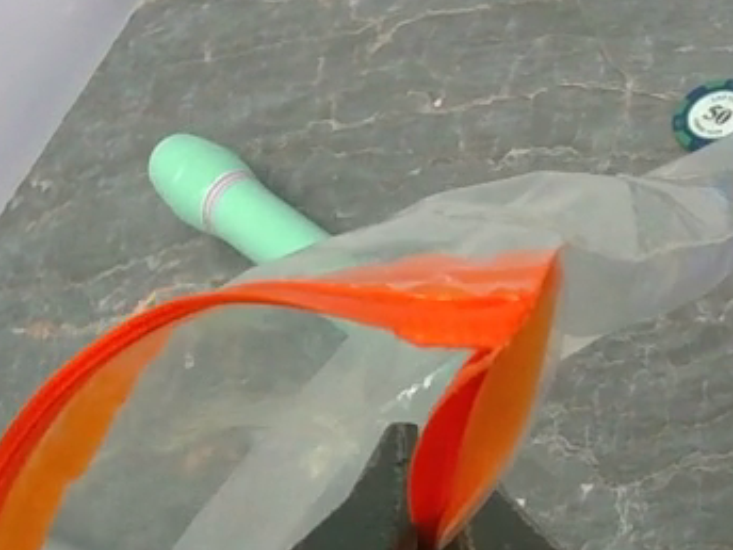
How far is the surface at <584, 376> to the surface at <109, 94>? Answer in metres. approx. 0.424 m
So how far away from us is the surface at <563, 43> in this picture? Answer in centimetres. approx. 47.1 cm
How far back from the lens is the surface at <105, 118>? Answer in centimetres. approx. 64.2 cm
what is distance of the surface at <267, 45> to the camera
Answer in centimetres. approx. 59.6 cm
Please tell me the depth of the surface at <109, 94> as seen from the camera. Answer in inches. approx. 25.7 in
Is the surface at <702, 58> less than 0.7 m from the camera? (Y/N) Y
